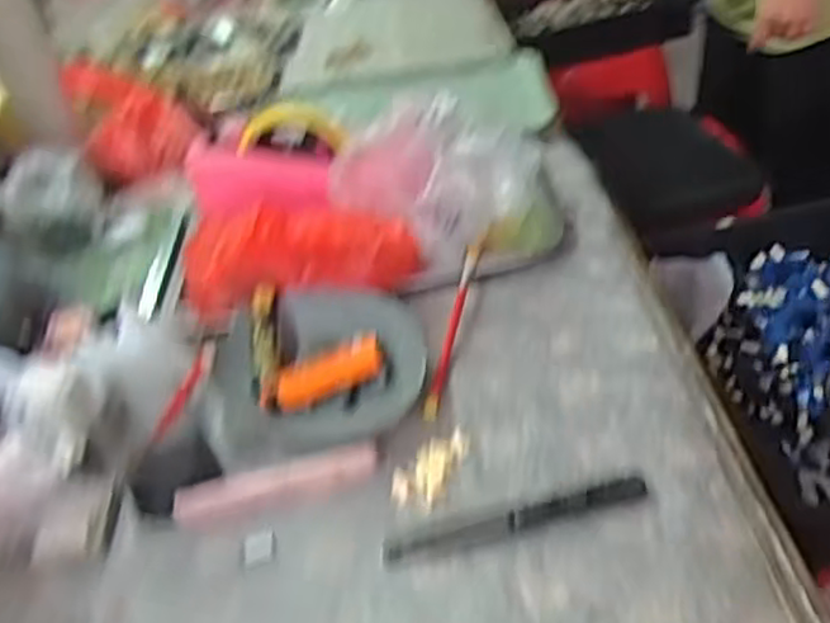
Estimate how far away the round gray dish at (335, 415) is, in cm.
56.7
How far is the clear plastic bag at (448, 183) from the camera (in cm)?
65.8
